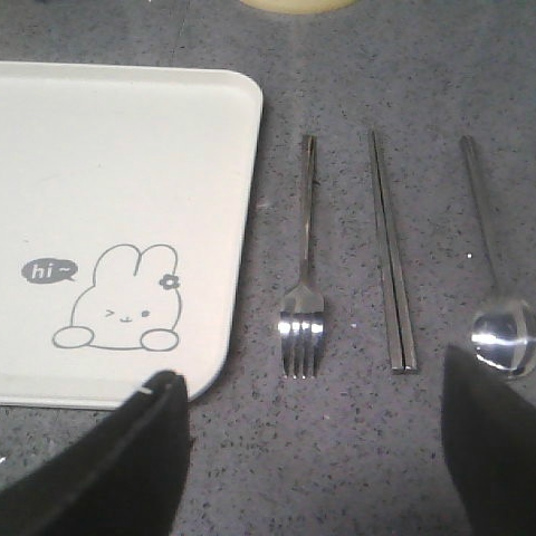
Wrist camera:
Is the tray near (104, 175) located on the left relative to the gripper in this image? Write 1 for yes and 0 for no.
1
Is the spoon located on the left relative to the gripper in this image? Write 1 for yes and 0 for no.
0
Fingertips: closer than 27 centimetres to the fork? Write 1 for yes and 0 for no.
1
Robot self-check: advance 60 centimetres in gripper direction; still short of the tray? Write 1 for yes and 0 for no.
0
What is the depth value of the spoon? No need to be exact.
31 centimetres.
